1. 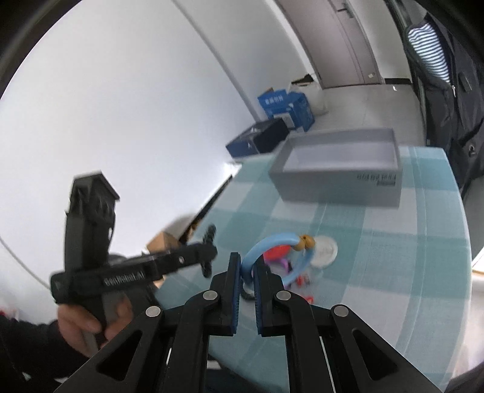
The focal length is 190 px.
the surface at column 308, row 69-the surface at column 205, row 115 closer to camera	surface at column 205, row 115
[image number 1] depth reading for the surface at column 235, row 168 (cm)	116.0
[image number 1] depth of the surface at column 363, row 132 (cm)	22.2
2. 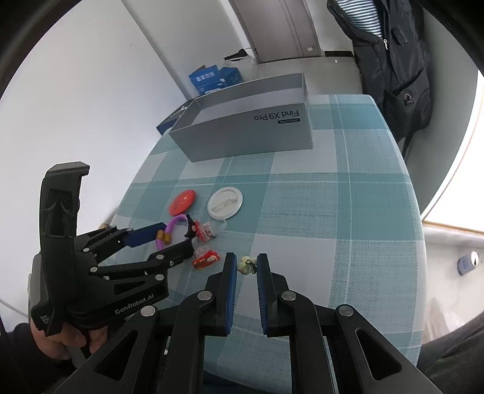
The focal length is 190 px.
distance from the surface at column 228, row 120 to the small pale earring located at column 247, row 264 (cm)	15.5
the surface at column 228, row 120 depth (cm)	19.2
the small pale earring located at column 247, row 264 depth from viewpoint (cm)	12.6
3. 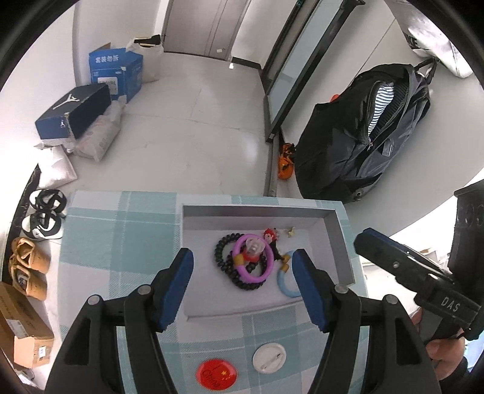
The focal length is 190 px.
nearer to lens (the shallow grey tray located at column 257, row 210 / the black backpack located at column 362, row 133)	shallow grey tray
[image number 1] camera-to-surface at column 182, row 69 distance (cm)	85.8
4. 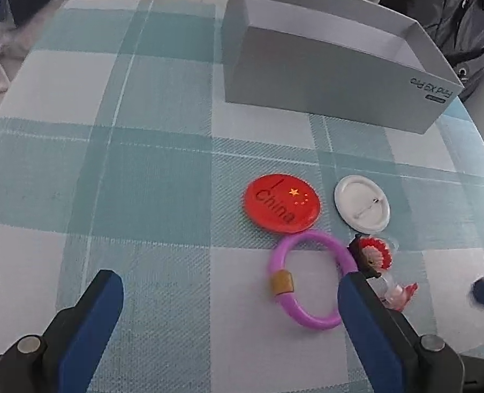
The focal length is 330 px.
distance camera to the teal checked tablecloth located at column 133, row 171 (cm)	17.8
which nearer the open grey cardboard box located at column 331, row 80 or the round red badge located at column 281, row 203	round red badge
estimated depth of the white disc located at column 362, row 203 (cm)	20.4
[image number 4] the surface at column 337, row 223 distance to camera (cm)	19.4
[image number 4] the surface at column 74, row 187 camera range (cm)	16.3
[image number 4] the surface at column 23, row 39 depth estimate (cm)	67.5
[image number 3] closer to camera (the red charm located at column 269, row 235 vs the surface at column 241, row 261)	surface at column 241, row 261
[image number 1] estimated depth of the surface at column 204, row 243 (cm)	18.2
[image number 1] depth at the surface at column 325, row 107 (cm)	138.0
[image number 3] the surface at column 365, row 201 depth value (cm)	44.4
